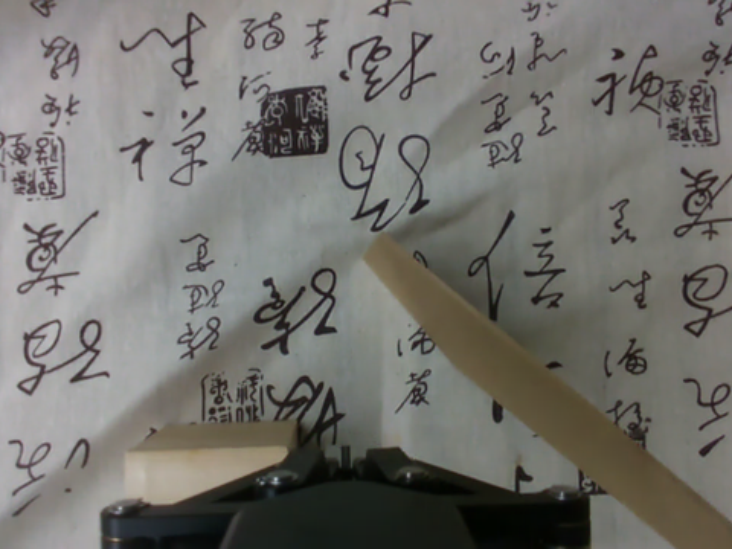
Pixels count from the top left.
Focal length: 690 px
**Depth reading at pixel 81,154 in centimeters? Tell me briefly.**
Roughly 31.0cm from the viewpoint.

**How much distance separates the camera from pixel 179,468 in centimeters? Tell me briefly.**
Somewhere near 25.9cm.

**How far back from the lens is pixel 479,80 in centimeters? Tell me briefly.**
31.4cm from the camera.

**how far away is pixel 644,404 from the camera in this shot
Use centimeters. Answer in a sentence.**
The camera is 31.1cm from pixel 644,404.

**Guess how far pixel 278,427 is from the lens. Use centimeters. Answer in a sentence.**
I'd estimate 29.2cm.

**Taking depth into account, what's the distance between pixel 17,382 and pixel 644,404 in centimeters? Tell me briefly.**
Roughly 27.8cm.

